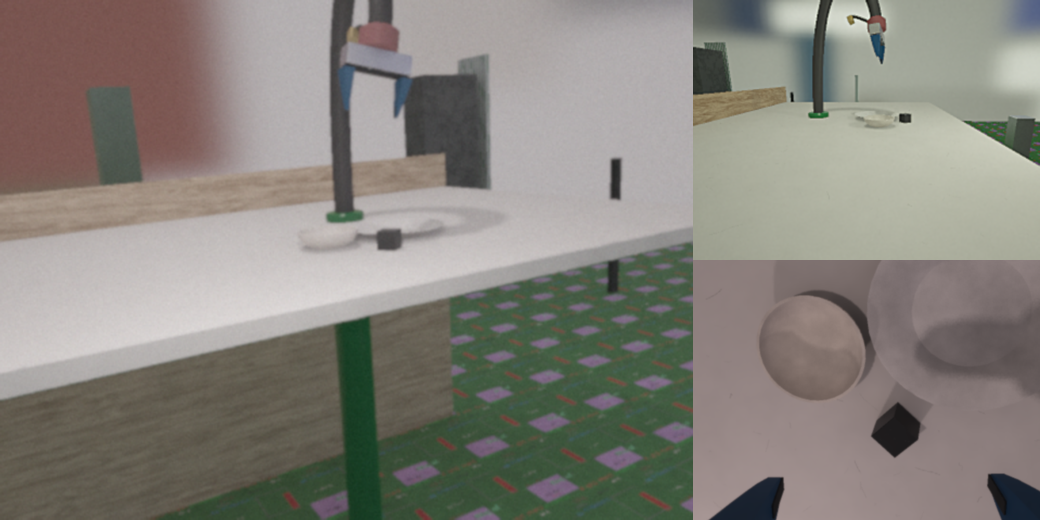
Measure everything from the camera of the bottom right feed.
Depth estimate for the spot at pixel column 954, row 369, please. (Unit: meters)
0.384 meters
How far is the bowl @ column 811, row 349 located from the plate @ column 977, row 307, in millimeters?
170 millimeters
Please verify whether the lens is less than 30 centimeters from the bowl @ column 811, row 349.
no
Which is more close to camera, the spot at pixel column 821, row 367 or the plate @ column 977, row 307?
the plate @ column 977, row 307
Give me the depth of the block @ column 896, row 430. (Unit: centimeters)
39.4 centimeters
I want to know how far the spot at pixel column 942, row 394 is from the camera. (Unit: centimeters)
38.8 centimeters
